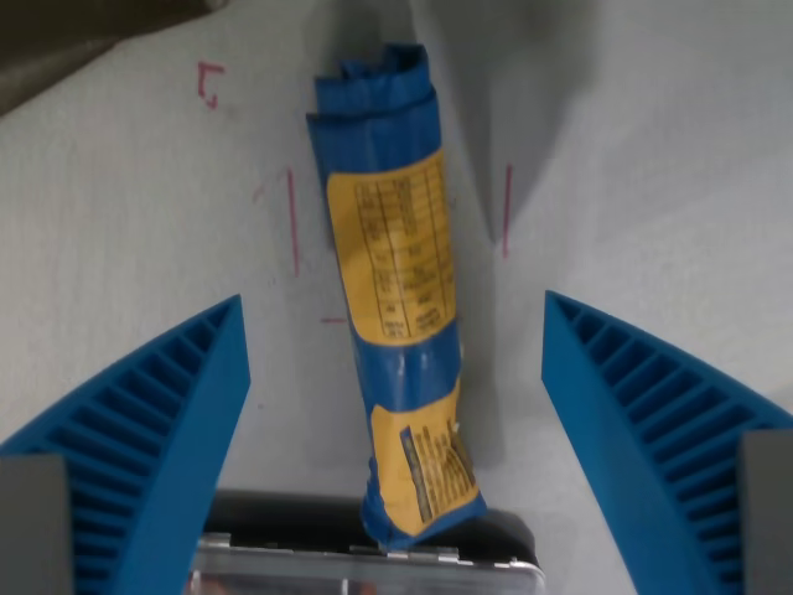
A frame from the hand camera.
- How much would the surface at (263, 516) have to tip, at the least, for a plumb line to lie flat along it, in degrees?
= 88
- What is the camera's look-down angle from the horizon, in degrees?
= 66
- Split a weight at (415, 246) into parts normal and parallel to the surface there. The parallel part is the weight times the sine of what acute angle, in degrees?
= 19
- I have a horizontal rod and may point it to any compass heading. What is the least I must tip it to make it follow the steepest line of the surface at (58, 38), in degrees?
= 17
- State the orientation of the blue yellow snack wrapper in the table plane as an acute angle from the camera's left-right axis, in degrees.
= 82
